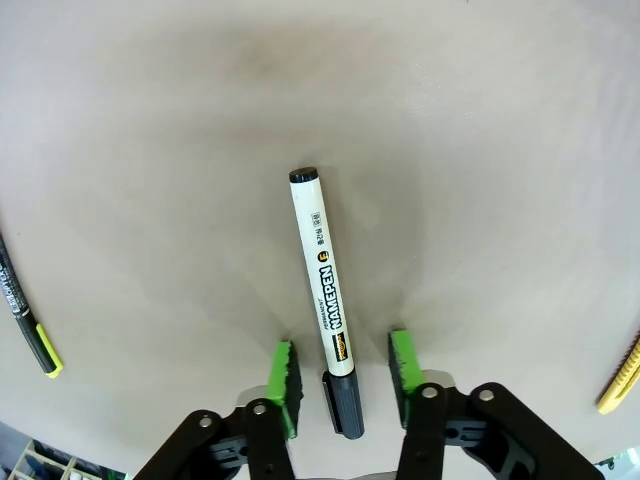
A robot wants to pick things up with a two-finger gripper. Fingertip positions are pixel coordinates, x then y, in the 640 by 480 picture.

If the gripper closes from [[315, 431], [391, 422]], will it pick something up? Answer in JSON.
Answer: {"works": false, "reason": "off_balance"}

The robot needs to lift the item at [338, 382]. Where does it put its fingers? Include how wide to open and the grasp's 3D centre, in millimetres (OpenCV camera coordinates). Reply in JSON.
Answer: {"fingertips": [[296, 334], [375, 325]], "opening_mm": 33, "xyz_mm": [7, 36, 147]}

